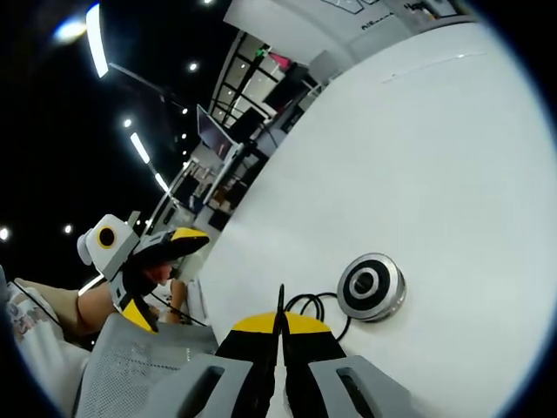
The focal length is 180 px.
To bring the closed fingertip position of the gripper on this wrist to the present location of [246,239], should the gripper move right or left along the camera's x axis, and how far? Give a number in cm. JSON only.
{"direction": "left", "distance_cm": 6.9}

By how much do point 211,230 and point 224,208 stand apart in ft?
1.569

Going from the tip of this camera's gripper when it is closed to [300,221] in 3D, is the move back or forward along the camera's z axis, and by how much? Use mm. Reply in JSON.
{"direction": "forward", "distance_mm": 110}

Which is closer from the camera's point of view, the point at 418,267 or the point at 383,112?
the point at 418,267

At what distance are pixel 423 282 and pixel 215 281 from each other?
0.370 meters

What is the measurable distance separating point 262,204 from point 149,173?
13.396 feet

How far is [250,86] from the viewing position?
9.348 feet

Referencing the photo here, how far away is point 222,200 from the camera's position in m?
3.352

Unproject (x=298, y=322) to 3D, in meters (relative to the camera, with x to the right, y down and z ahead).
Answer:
(0.009, 0.053, 0.085)

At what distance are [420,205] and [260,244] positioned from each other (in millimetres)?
232

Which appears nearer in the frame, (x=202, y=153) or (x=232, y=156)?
(x=232, y=156)

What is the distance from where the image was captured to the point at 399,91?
20.8 centimetres

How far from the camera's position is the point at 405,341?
0.069m

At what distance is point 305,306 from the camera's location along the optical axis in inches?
5.58

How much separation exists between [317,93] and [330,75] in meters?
0.303

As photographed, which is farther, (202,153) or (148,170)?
(202,153)

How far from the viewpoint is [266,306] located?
7.32 inches

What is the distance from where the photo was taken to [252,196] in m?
0.512

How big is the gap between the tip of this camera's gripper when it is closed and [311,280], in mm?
43

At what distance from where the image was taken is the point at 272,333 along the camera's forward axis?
7.4cm

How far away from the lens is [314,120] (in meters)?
0.494

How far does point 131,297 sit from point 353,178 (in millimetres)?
274

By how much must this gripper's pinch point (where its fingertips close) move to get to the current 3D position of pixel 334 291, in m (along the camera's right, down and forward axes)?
(0.038, -0.007, 0.008)

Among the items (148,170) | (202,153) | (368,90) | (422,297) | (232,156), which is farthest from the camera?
(202,153)

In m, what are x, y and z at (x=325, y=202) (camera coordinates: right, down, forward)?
(0.054, -0.022, 0.214)

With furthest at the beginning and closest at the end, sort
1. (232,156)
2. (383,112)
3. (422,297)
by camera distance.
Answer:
(232,156)
(383,112)
(422,297)

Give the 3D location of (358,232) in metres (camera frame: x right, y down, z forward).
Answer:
(0.067, 0.009, 0.149)
